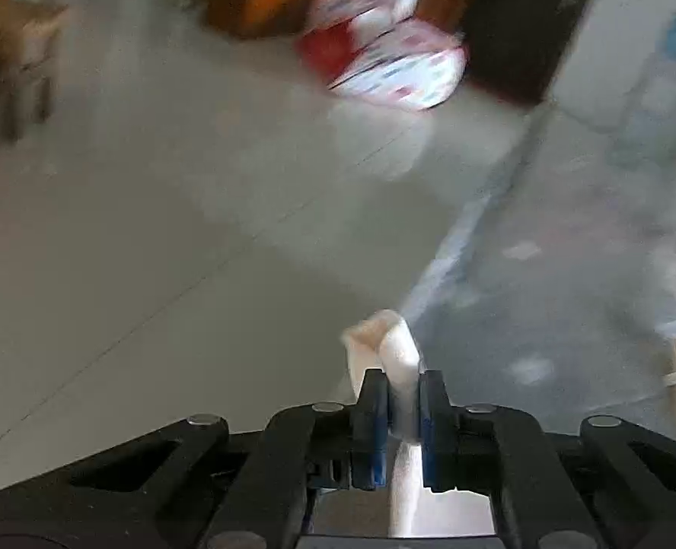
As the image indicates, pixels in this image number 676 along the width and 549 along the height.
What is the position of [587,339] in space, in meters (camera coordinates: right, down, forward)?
(0.164, 0.045, 0.349)

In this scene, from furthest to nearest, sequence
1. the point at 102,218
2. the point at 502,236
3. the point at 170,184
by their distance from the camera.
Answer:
the point at 170,184 > the point at 102,218 > the point at 502,236

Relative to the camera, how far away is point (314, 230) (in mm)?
1729

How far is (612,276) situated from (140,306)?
3.447ft

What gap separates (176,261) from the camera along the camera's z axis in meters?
1.404

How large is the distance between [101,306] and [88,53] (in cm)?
168.8

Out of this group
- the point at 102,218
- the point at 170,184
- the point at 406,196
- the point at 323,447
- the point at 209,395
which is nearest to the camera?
the point at 323,447

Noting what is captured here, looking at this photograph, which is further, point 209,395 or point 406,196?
point 406,196

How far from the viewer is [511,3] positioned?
3.960 m

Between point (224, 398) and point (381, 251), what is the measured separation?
812mm

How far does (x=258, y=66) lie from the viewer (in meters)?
2.854

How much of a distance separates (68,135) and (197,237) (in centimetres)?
67.4

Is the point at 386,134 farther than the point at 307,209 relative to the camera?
Yes

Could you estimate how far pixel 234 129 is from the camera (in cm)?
212.7

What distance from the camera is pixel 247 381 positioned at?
116.7 centimetres

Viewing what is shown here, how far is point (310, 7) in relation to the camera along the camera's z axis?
11.511 feet

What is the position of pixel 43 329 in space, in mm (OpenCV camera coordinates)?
(-624, 121, 1081)

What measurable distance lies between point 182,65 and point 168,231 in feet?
4.580

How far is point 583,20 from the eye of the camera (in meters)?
3.767

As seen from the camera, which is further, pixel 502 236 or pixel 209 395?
pixel 209 395

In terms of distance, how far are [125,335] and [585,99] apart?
4.003 metres

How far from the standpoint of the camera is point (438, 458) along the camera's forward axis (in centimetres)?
10.1

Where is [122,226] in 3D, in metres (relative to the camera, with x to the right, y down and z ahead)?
(-0.578, -0.121, 1.440)
